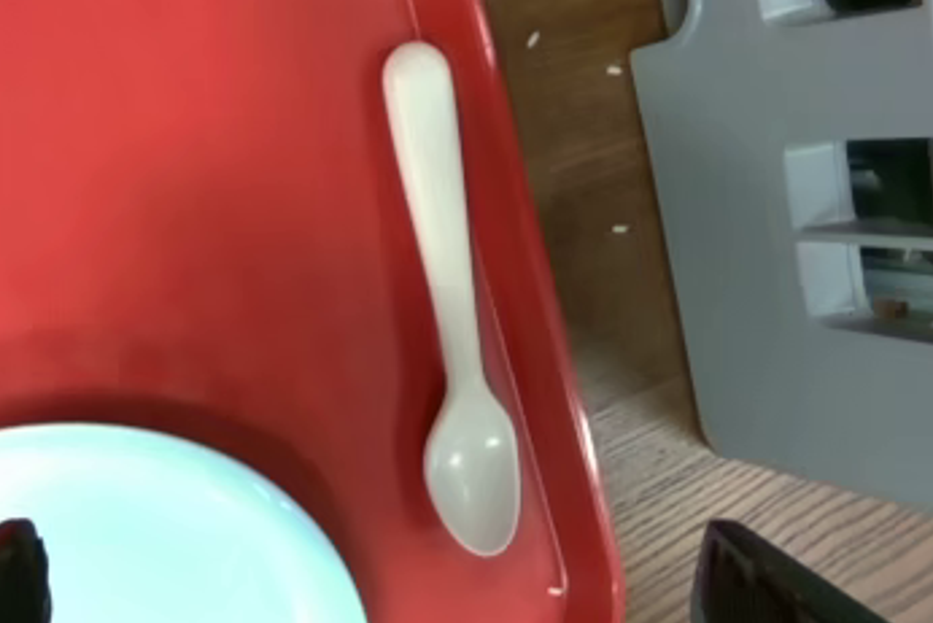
tcp to the spoon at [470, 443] along the approach axis, how far
[A] 288mm
[B] 149mm
-> [B]
Where's the spoon relative to the claw, left or right?
[A] right
[B] left
-> [A]
